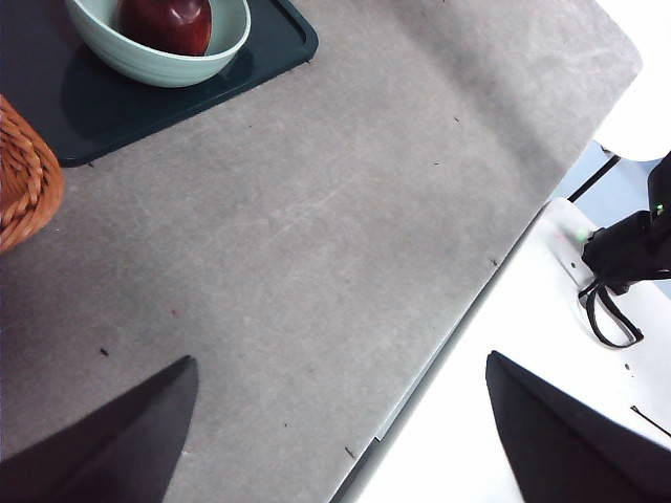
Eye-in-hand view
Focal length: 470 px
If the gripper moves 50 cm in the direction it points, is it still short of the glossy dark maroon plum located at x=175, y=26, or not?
no
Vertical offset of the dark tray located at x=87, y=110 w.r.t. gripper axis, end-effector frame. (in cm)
up by 4.8 cm
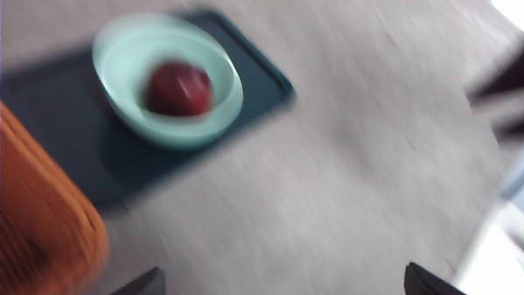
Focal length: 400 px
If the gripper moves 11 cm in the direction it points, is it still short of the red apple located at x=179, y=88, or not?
yes
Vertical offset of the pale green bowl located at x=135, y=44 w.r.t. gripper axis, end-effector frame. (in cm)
up by 6.0 cm
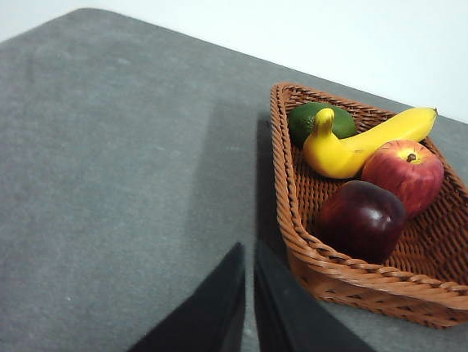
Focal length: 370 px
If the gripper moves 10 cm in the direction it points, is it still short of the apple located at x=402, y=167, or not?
yes
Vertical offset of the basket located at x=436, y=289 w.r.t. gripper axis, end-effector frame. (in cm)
down by 7.8 cm
